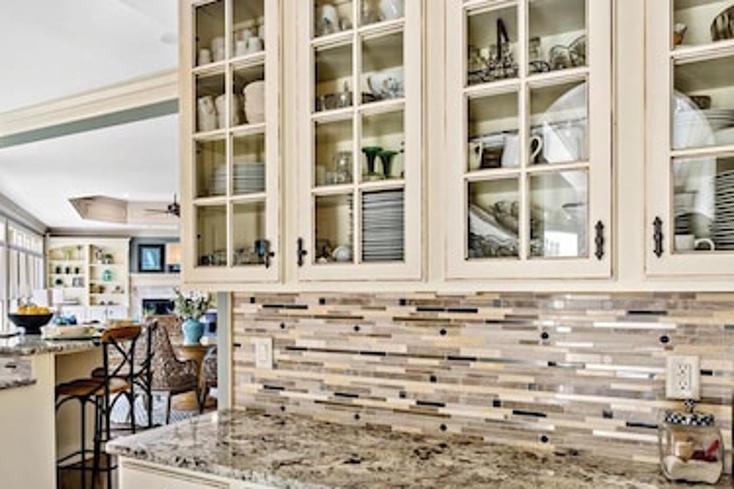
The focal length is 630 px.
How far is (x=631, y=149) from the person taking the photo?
159 cm

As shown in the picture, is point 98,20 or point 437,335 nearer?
point 437,335

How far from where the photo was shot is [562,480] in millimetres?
1606

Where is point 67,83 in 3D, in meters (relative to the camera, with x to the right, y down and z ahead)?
(-2.13, -1.15, 4.32)

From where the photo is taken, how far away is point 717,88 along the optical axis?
1.59 metres

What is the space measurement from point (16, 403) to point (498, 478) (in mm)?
2481

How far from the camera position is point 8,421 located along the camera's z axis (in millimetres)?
2871

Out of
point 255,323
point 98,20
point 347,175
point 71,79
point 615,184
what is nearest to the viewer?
point 615,184

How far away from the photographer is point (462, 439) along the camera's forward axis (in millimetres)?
1937

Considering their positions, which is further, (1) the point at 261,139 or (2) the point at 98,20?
(2) the point at 98,20

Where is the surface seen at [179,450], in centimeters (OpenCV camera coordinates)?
(-54, 59, 172)

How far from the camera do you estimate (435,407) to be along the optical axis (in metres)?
2.00

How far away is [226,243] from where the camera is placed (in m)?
2.03

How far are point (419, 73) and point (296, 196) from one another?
0.48 m

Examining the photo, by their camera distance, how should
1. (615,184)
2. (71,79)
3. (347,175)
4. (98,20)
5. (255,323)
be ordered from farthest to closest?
1. (71,79)
2. (98,20)
3. (255,323)
4. (347,175)
5. (615,184)

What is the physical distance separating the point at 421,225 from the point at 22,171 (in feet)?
19.0

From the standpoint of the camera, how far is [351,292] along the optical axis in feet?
6.42

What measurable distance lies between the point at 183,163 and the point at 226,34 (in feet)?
1.43

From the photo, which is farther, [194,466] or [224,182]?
[224,182]

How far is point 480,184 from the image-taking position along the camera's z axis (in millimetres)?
1742

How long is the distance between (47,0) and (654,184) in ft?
9.50

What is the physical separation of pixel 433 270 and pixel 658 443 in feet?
2.38

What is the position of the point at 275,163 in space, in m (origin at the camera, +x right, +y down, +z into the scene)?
(-0.29, -0.25, 1.93)
